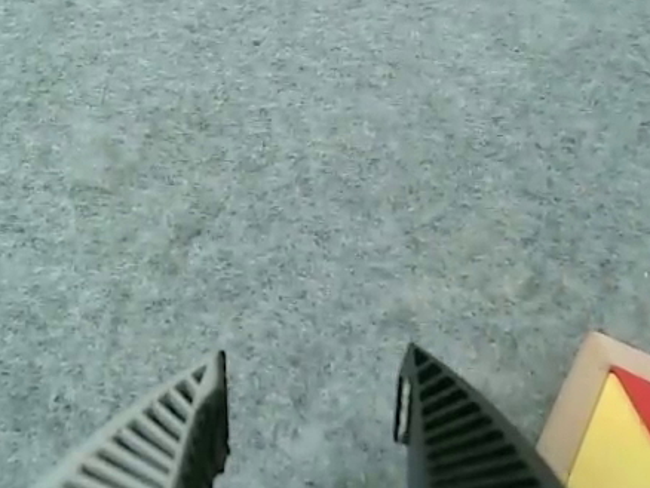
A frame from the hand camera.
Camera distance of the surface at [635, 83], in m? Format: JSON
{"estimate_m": 0.27}

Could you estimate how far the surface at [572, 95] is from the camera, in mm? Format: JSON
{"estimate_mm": 270}

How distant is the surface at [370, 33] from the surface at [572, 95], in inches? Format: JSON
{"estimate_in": 3}

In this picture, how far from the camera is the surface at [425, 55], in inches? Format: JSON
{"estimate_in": 11}

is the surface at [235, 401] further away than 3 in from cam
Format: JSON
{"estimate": true}

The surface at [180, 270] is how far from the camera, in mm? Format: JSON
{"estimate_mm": 230}

